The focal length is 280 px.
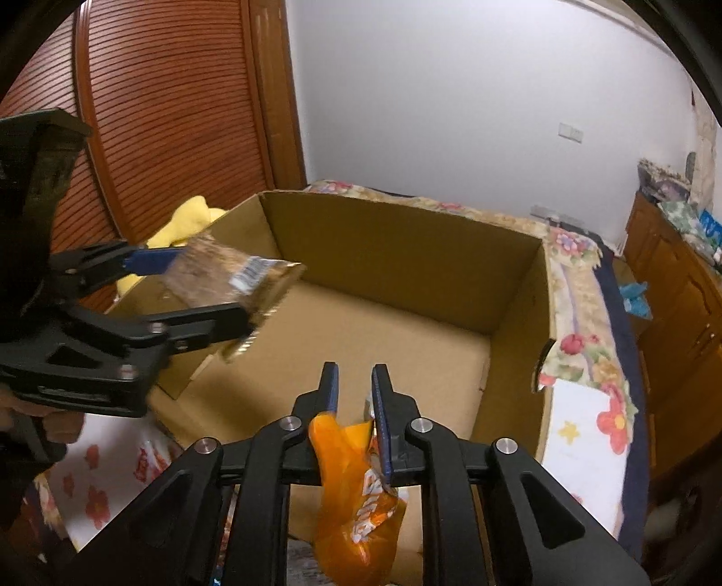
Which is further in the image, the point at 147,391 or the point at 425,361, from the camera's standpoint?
the point at 425,361

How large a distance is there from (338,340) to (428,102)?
1770mm

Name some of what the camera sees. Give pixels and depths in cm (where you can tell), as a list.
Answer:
- packet (145, 455): 16.9 cm
- orange snack bag (357, 496)
- floral bedsheet (587, 406)

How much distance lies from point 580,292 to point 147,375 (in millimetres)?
1020

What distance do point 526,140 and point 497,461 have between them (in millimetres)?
1879

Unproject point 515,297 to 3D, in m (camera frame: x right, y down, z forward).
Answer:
(0.143, -0.001, 0.216)

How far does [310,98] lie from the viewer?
1.68 m

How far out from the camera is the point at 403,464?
67 mm

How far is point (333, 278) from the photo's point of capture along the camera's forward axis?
1.079ft

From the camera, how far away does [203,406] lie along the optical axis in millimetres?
232

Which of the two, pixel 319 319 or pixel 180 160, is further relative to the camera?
pixel 180 160

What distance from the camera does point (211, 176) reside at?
0.85m

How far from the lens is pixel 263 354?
0.908 feet

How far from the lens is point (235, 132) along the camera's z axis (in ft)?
2.86

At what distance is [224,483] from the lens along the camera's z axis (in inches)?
2.36

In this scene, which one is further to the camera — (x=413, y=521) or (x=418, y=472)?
(x=413, y=521)

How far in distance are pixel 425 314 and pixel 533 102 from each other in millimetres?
1723

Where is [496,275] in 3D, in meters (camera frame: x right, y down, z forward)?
(0.125, -0.020, 0.221)
